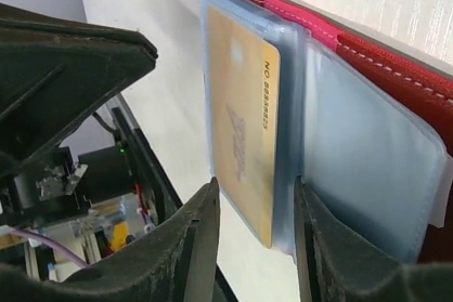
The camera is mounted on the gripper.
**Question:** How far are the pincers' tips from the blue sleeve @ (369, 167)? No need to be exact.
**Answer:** 2 inches

